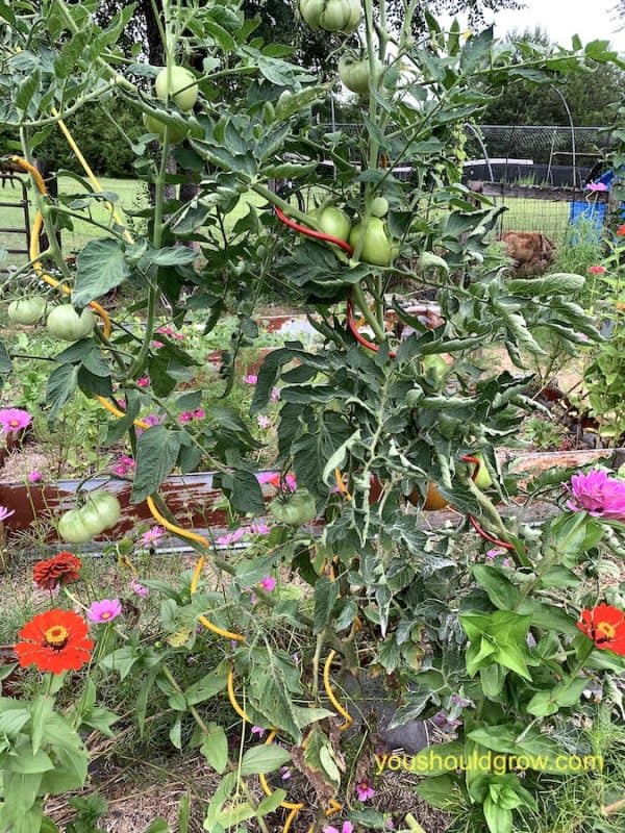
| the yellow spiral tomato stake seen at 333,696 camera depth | 1297 millimeters |
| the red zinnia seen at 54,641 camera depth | 1036 millimeters |
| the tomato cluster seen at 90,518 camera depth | 1123 millimeters |
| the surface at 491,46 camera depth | 952 millimeters |
